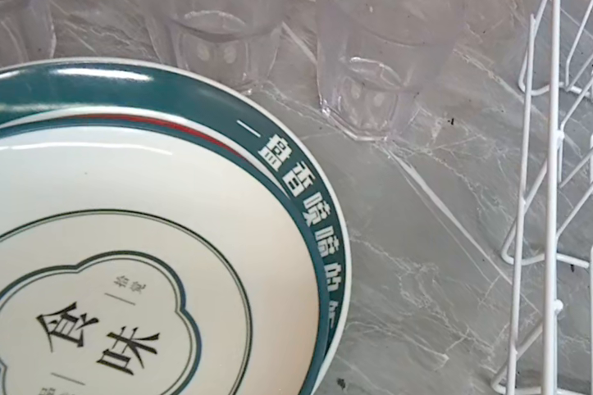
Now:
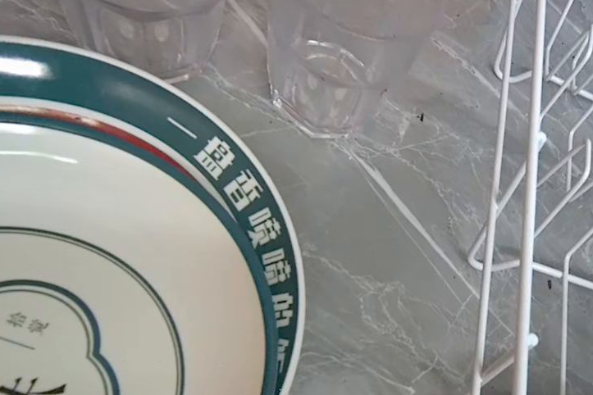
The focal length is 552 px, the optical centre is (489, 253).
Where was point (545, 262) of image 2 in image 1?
[570, 253]
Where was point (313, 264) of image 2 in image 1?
[358, 247]
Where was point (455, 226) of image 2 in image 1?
[483, 216]
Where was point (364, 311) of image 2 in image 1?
[403, 288]
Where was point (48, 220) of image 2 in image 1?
[144, 203]
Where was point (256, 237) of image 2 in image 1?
[309, 217]
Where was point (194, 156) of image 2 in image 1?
[258, 151]
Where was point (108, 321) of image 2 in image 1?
[191, 285]
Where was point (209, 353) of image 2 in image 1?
[272, 311]
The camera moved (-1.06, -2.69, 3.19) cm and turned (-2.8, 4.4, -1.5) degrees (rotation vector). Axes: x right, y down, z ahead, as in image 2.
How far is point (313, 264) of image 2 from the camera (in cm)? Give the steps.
Same point in image 1: (358, 247)
Lens distortion: small
Without the rotation = (358, 247) rotated by (2.8, -4.4, 1.5) degrees = (313, 215)
Parallax in y = 215 - 264 = -49 px
Pixels from centre = 215 - 253 = -38 px
Depth = (focal length * move down - pixels from centre * move ahead) / parallax = (552 * (-2.69) - (-38) * 3.19) / (-49) = (-1484.88 - (-121.22)) / (-49) = -1363.66 / (-49) = 27.8 cm
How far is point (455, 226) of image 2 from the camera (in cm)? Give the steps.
Same point in image 1: (483, 216)
Lens distortion: small
Without the rotation = (483, 216) rotated by (2.8, -4.4, 1.5) degrees = (442, 188)
Parallax in y = 188 - 226 = -38 px
Pixels from centre = 188 - 253 = -65 px
Depth = (focal length * move down - pixels from centre * move ahead) / parallax = (552 * (-2.69) - (-65) * 3.19) / (-38) = (-1484.88 - (-207.35)) / (-38) = -1277.53 / (-38) = 33.6 cm
